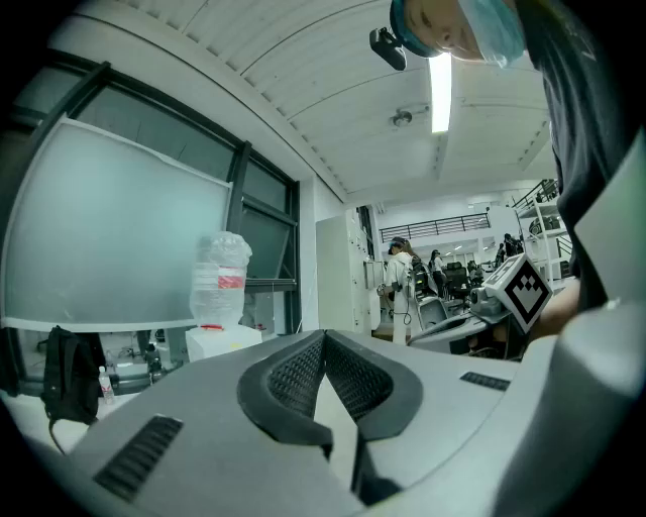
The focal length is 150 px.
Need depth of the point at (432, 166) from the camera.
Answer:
Around 232 cm.
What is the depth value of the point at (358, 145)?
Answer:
Around 201 cm.
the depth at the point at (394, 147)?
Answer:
Around 201 cm.
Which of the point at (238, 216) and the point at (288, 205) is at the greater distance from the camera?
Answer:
The point at (288, 205).
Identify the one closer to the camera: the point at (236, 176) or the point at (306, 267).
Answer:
The point at (236, 176).
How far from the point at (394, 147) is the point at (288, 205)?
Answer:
Around 194 cm.
